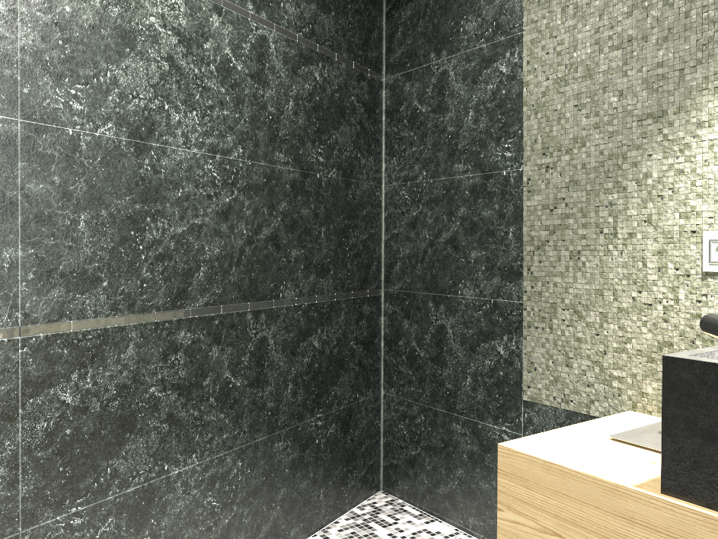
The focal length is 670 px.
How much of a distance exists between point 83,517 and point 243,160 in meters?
1.31

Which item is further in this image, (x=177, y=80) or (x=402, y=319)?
(x=402, y=319)

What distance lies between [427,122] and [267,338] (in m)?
1.29

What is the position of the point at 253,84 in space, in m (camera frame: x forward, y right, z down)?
(2.67, -0.40, -0.72)

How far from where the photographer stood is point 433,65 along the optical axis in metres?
3.17

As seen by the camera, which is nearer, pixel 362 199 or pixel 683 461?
pixel 683 461

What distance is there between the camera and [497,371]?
9.24ft

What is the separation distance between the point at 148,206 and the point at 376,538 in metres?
1.75

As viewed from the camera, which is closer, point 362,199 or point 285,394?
point 285,394

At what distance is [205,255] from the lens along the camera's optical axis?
2483 mm

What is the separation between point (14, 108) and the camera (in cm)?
190

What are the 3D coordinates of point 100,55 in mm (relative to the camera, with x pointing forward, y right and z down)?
(2107, -756, -638)

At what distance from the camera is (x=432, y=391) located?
10.5 ft

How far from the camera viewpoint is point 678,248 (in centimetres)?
206

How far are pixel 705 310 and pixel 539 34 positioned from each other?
1.28 metres

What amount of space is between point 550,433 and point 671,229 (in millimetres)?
784

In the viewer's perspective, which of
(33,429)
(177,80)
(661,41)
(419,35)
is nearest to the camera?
(33,429)

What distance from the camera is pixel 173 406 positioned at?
238 centimetres

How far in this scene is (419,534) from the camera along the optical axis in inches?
119

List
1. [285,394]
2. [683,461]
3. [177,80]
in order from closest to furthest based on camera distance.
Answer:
[683,461] → [177,80] → [285,394]

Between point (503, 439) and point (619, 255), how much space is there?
0.99 metres

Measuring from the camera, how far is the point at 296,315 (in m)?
2.94

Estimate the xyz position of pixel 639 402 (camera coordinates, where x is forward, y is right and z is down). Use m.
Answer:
(2.20, 0.97, 0.46)
